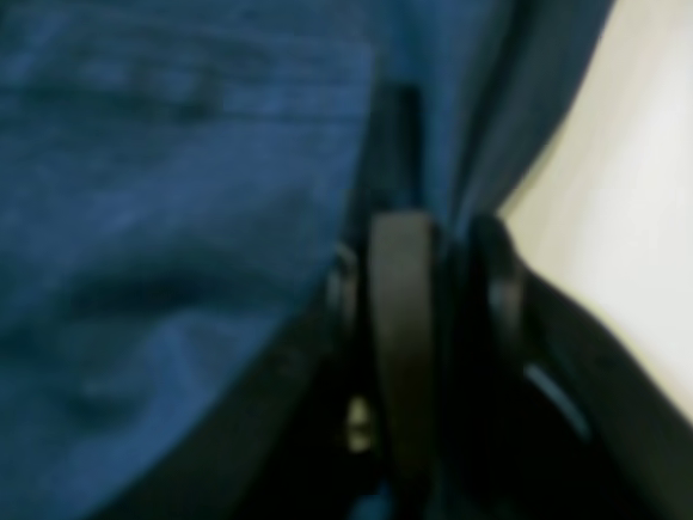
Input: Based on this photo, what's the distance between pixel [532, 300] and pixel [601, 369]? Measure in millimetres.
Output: 17 mm
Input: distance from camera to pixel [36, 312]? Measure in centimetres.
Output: 13.1 cm
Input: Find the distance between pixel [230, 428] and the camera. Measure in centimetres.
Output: 7.4 cm
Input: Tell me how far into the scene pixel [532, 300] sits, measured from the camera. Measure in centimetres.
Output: 9.0 cm
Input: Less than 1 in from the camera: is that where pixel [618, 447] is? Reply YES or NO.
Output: NO
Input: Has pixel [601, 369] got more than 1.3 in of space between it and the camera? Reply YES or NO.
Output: YES
